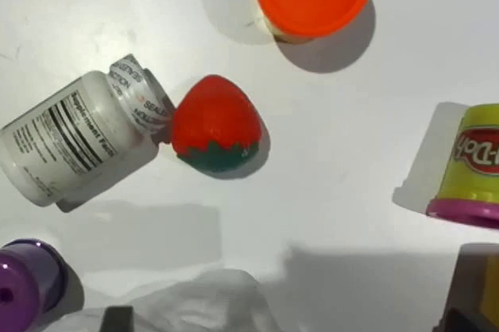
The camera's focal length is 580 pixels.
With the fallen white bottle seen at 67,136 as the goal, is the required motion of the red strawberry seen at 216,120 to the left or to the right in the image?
left
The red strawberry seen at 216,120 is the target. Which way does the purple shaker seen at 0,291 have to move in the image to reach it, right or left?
right
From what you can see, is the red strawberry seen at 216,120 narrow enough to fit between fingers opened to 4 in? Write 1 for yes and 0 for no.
1
